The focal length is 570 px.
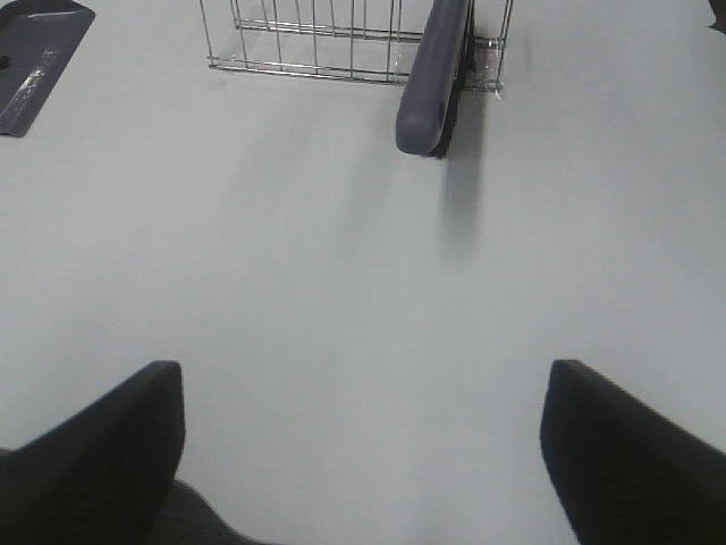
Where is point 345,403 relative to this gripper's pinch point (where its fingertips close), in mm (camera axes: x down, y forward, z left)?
(61, 229, 11)

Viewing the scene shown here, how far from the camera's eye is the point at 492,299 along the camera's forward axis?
15.67 inches

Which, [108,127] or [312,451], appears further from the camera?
[108,127]

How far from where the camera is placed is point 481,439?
0.336 metres

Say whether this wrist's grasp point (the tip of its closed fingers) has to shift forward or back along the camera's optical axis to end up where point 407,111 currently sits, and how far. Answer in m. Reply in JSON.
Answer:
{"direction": "forward", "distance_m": 0.182}

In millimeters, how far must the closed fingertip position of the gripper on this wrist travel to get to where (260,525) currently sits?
226

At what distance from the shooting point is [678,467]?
0.257 feet

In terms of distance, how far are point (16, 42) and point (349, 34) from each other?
0.349 m

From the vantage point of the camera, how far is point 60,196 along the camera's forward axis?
46.0 centimetres

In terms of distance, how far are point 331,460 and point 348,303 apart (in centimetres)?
10.8

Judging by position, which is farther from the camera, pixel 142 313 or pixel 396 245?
pixel 396 245

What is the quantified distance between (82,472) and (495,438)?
293mm

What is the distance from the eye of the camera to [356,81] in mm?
566

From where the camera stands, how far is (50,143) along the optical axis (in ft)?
1.642

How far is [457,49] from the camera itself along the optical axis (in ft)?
1.245

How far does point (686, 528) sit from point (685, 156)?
1.625 feet

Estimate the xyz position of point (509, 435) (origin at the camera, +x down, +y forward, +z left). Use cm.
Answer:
(10.8, 33.8, -8.7)

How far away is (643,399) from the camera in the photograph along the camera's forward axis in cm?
35.3

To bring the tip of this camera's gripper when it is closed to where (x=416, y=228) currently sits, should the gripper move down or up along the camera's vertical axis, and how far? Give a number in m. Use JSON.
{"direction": "up", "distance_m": 0.050}

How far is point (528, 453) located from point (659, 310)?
0.146m

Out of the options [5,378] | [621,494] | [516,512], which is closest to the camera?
[621,494]

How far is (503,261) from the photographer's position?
420 mm

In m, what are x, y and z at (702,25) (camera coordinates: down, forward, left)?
(-0.249, 0.627, -0.372)

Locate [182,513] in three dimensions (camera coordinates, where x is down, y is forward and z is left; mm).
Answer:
(141, 311, 98)

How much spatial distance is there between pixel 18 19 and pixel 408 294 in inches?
21.61

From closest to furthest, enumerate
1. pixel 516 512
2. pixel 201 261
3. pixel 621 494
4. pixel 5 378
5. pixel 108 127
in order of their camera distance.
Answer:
pixel 621 494 → pixel 516 512 → pixel 5 378 → pixel 201 261 → pixel 108 127

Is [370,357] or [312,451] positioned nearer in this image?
[312,451]
